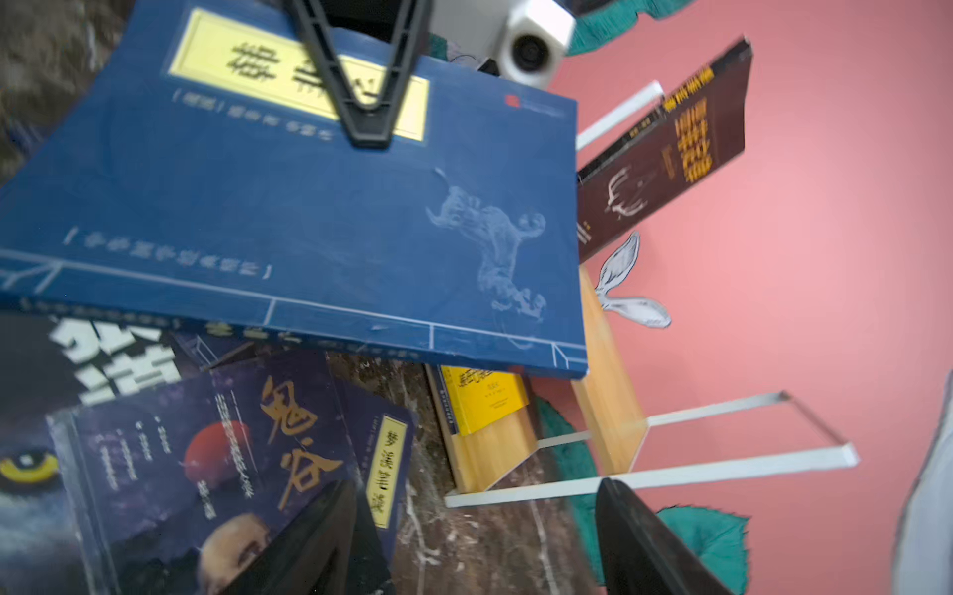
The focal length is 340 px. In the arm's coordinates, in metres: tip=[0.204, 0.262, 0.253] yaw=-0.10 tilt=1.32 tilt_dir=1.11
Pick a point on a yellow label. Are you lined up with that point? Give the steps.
Yellow label: pixel (233, 56)
Going straight down, the gripper lands at: (174, 549)
Gap right in the image ~ -0.102 m (as if seen from straight overhead; perspective puts the point's pixel right of the landing spot)
Gap up in the image ~ 0.138 m
Image right, in the arm's axes = (cos(yaw), sin(yaw)) = (cos(-0.10), sin(-0.10)) = (0.995, -0.100)
Image up, in the arm's axes = (-sin(yaw), cos(yaw)) = (0.100, 0.995)
Move = gap right * image right + gap up * image up = -0.102 * (0.995, -0.100) + 0.138 * (0.100, 0.995) = (-0.088, 0.148) m
New position = tip + move = (0.204, 0.262) + (-0.088, 0.148) = (0.116, 0.410) m
Length of the move = sqrt((-0.088)**2 + 0.148**2) = 0.172 m
Lined up (within 0.02 m)? 0.172 >= 0.02, so no
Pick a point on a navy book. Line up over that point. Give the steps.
Navy book: pixel (193, 465)
Going straight down, the gripper lands at: (174, 549)
Gap right in the image ~ -0.009 m (as if seen from straight overhead; perspective puts the point's pixel right of the landing spot)
Gap up in the image ~ 0.040 m
Image right, in the arm's axes = (cos(yaw), sin(yaw)) = (cos(-0.10), sin(-0.10)) = (0.995, -0.100)
Image up, in the arm's axes = (-sin(yaw), cos(yaw)) = (0.100, 0.995)
Move = gap right * image right + gap up * image up = -0.009 * (0.995, -0.100) + 0.040 * (0.100, 0.995) = (-0.005, 0.041) m
New position = tip + move = (0.204, 0.262) + (-0.005, 0.041) = (0.199, 0.303) m
Length of the move = sqrt((-0.005)**2 + 0.041**2) = 0.041 m
Lined up to begin with (within 0.02 m)? 0.041 >= 0.02, so no
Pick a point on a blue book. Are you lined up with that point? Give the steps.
Blue book: pixel (200, 209)
Going straight down, the gripper lands at: (174, 549)
Gap right in the image ~ -0.082 m (as if seen from straight overhead; perspective puts the point's pixel right of the landing spot)
Gap up in the image ~ 0.078 m
Image right, in the arm's axes = (cos(yaw), sin(yaw)) = (cos(-0.10), sin(-0.10)) = (0.995, -0.100)
Image up, in the arm's axes = (-sin(yaw), cos(yaw)) = (0.100, 0.995)
Move = gap right * image right + gap up * image up = -0.082 * (0.995, -0.100) + 0.078 * (0.100, 0.995) = (-0.074, 0.086) m
New position = tip + move = (0.204, 0.262) + (-0.074, 0.086) = (0.130, 0.348) m
Length of the move = sqrt((-0.074)**2 + 0.086**2) = 0.113 m
Lined up (within 0.02 m)? 0.113 >= 0.02, so no
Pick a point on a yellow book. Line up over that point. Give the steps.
Yellow book: pixel (484, 395)
Going straight down, the gripper lands at: (174, 549)
Gap right in the image ~ 0.246 m
Gap up in the image ~ 0.162 m
Image right, in the arm's axes = (cos(yaw), sin(yaw)) = (cos(-0.10), sin(-0.10)) = (0.995, -0.100)
Image up, in the arm's axes = (-sin(yaw), cos(yaw)) = (0.100, 0.995)
Move = gap right * image right + gap up * image up = 0.246 * (0.995, -0.100) + 0.162 * (0.100, 0.995) = (0.261, 0.137) m
New position = tip + move = (0.204, 0.262) + (0.261, 0.137) = (0.465, 0.399) m
Length of the move = sqrt(0.261**2 + 0.137**2) = 0.295 m
Lined up to begin with (within 0.02 m)? 0.295 >= 0.02, so no
